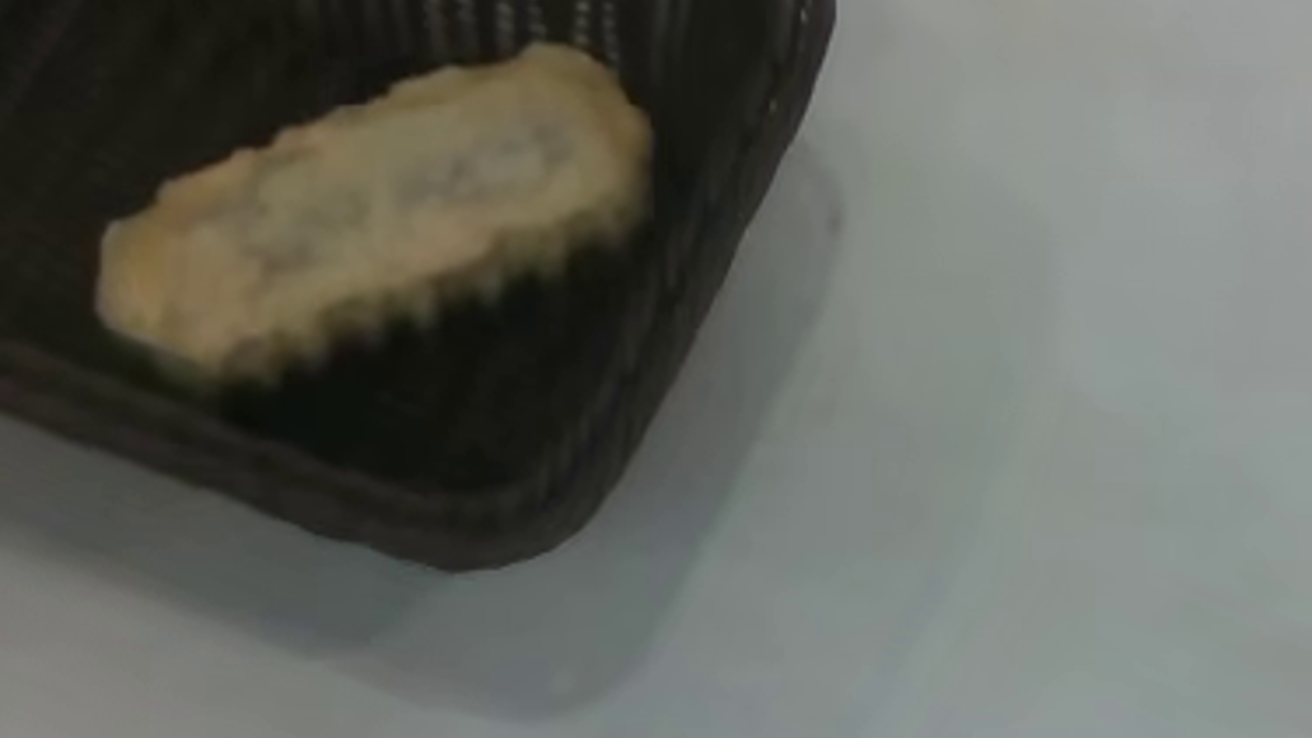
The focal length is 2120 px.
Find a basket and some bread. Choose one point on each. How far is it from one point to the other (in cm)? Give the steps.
Basket: at (767, 5), depth ~ 52.8 cm
Bread: at (383, 201), depth ~ 53.6 cm
Gap in the image plane ~ 10.8 cm
Depth gap = 53.6 - 52.8 = 0.8 cm
Total distance = sqrt(gap in the image plane**2 + depth gap**2) = sqrt(10.8**2 + 0.8**2) = 10.8 cm
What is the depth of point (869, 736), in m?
0.543
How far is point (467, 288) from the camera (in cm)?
54.6
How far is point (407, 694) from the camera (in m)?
0.546
